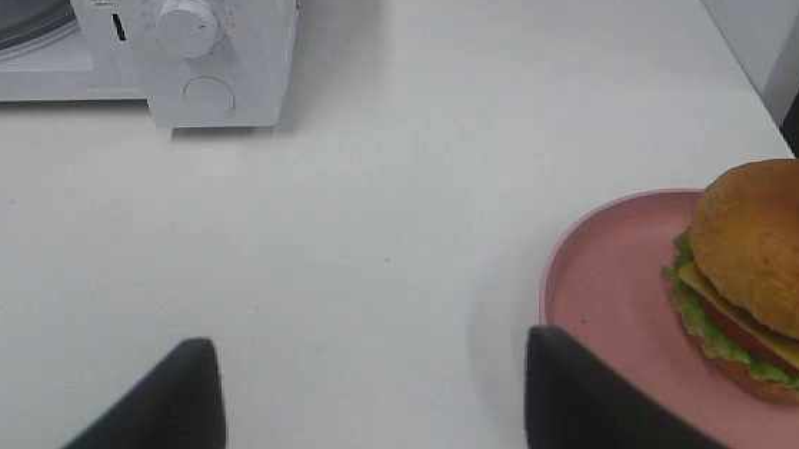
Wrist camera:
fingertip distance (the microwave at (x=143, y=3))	39 cm.
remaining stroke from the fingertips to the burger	20 cm.
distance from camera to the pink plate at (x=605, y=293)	42 cm.
